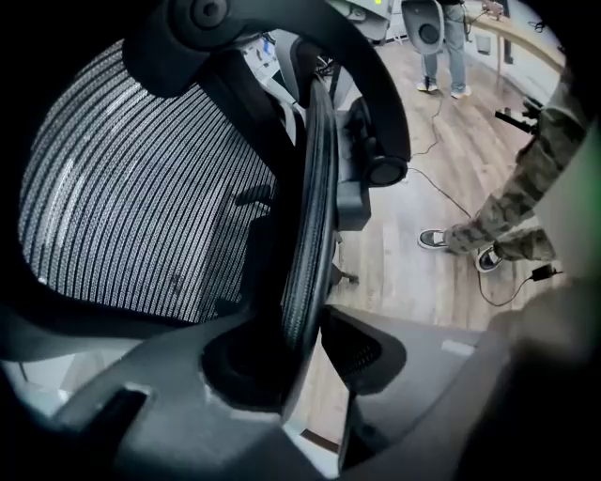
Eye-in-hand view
Q1. Find the distance between the spot at column 358, row 238 and the camera. [cm]
A1. 90.9 centimeters.

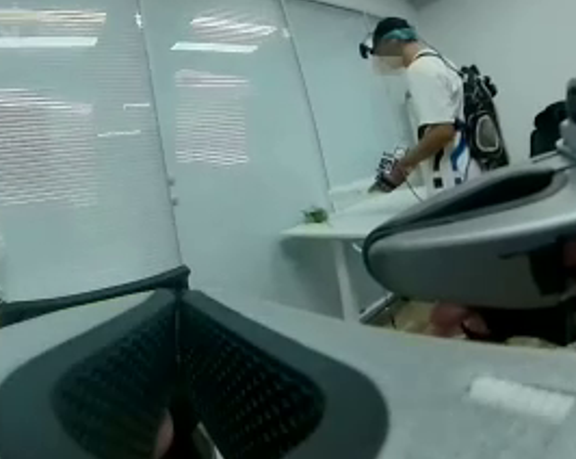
Q2. Find the distance between the spot at column 118, row 256 and the camera. [cm]
A2. 127.2 centimeters.

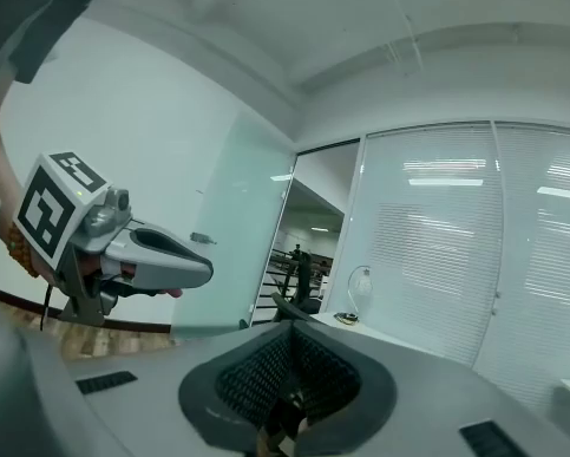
Q3. Find the distance between the spot at column 281, row 66 and the camera. [cm]
A3. 194.9 centimeters.

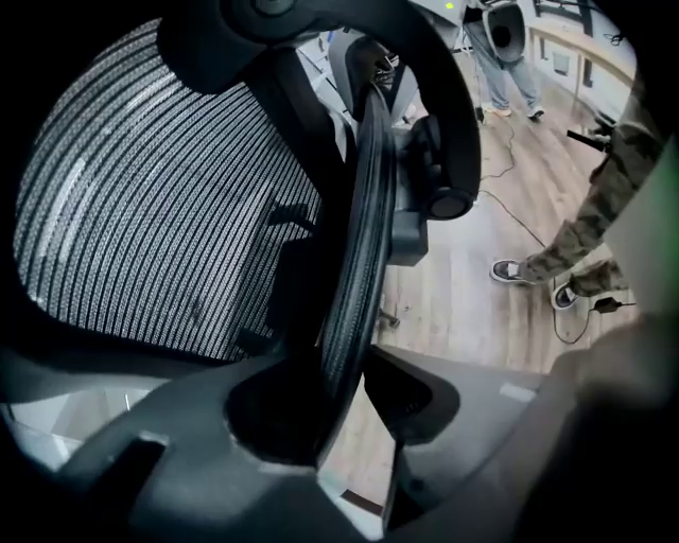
Q4. Find the distance between the spot at column 450, row 245 and the camera. [cm]
A4. 78.1 centimeters.

